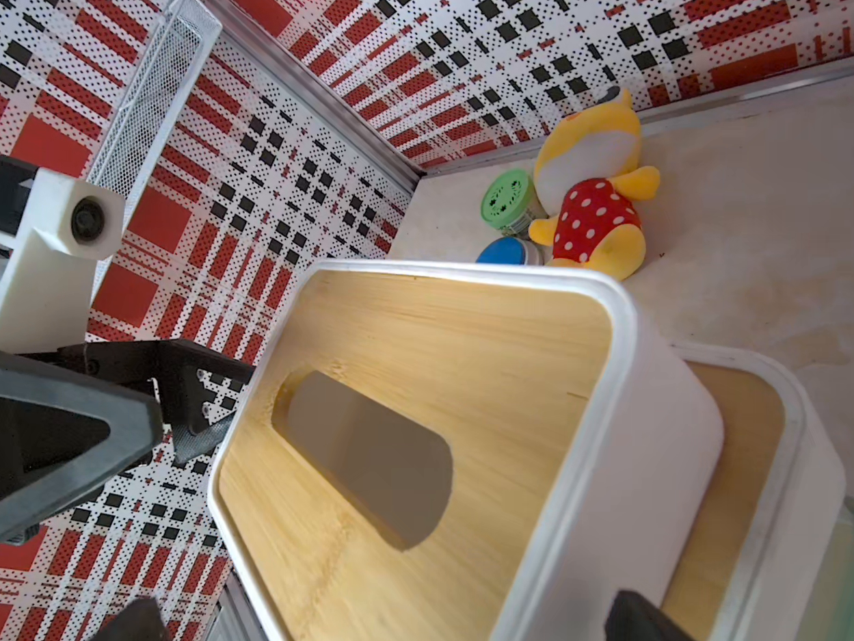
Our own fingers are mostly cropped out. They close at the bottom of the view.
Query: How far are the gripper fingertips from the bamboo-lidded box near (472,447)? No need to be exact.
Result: 4 centimeters
